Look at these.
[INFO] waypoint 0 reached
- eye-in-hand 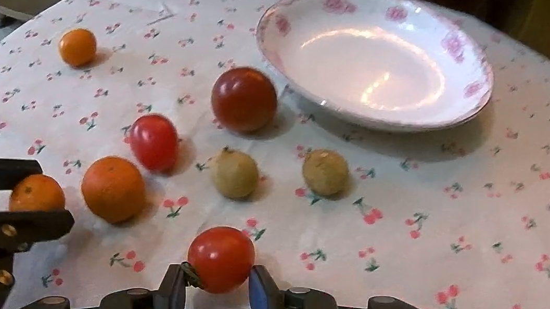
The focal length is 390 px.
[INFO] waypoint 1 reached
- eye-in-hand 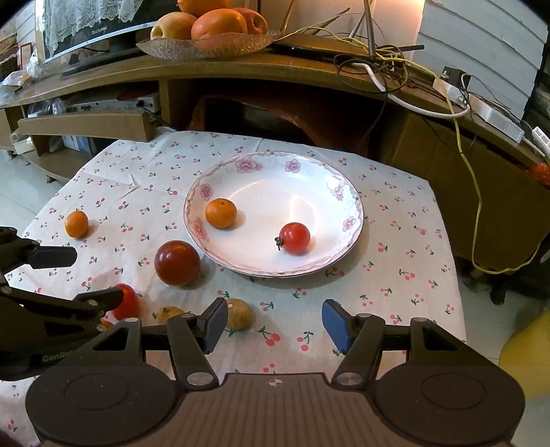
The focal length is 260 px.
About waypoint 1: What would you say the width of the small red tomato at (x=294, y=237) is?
The width across the small red tomato at (x=294, y=237) works out to 3.0 cm.
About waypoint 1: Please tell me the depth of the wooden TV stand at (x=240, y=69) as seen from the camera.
The camera is separated from the wooden TV stand at (x=240, y=69) by 29.7 cm.
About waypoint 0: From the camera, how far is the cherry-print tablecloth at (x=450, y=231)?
The camera is separated from the cherry-print tablecloth at (x=450, y=231) by 18.9 cm.
